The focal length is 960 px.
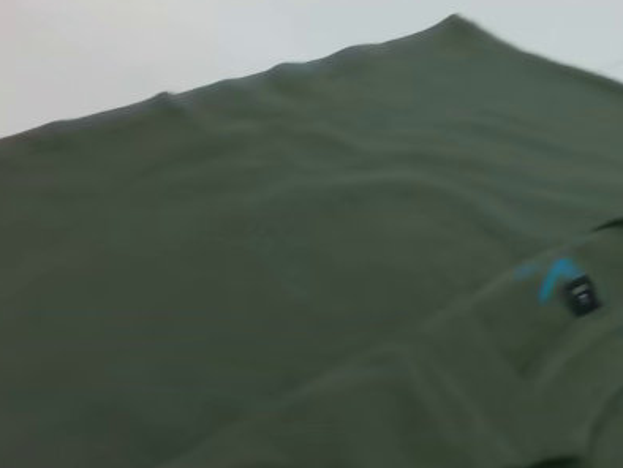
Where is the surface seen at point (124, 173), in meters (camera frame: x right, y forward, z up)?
(-0.091, 0.471, 0.030)

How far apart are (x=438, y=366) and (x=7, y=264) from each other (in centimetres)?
18.1

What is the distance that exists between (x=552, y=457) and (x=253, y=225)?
0.178 metres

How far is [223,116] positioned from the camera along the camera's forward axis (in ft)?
1.760

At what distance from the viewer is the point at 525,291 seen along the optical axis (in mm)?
396

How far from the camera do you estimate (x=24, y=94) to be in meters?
0.551

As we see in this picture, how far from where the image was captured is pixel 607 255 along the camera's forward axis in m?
0.423

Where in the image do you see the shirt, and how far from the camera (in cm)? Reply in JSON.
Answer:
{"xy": [211, 299], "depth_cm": 38.2}

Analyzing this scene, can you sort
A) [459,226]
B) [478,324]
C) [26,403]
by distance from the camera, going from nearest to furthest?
[26,403]
[478,324]
[459,226]

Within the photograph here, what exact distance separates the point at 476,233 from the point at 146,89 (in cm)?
22.9

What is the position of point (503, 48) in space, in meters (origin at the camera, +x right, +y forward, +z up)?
(0.128, 0.653, 0.123)

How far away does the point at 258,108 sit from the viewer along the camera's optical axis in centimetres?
54.7

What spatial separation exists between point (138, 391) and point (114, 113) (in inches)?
9.49

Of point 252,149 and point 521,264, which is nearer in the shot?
point 521,264

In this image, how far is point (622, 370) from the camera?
1.174ft

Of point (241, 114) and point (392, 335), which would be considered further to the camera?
point (241, 114)

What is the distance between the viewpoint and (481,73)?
2.012ft

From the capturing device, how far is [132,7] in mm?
693
